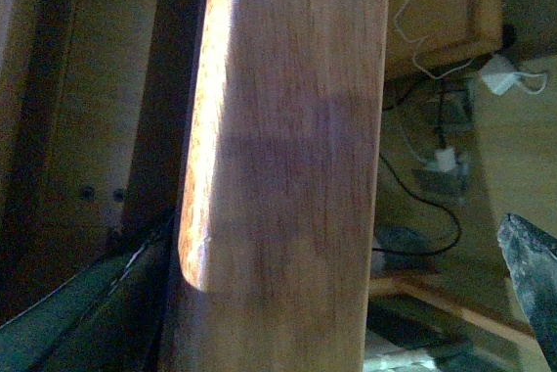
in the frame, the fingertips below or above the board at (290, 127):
below
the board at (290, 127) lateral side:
left
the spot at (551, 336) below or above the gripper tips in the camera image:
below
